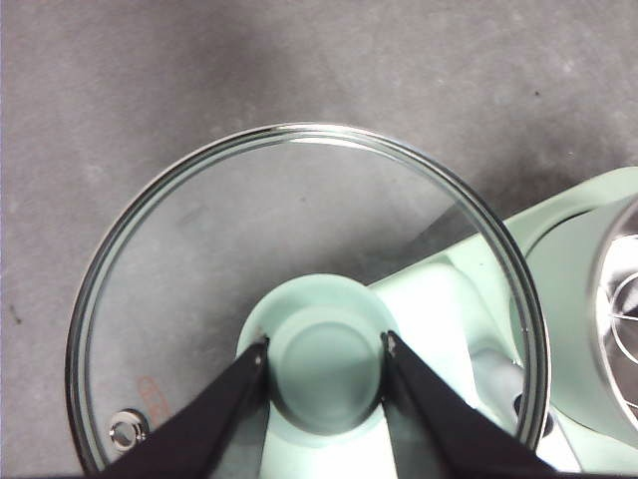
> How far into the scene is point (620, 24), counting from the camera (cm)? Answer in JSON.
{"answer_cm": 40.9}
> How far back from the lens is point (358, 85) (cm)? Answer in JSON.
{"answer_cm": 38.6}
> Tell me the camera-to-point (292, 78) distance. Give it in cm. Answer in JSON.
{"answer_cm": 38.3}
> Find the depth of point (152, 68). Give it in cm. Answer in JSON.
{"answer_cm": 37.4}
